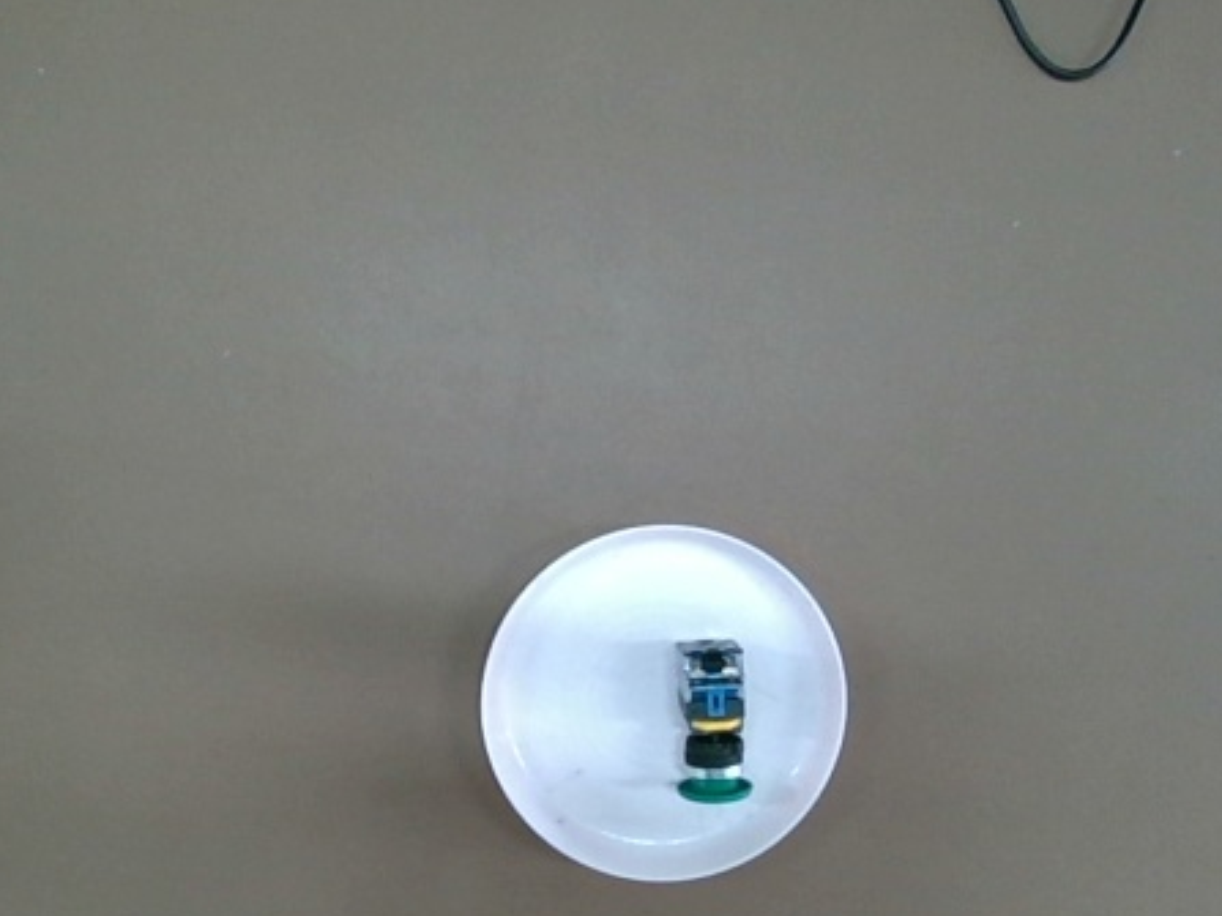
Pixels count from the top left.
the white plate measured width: 18.5 cm.
